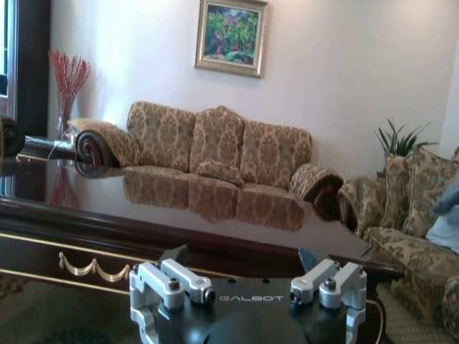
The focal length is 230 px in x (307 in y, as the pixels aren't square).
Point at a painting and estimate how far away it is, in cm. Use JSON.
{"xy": [232, 34], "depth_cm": 277.6}
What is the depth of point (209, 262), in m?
0.768
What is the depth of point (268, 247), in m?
0.759
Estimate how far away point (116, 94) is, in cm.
287.5
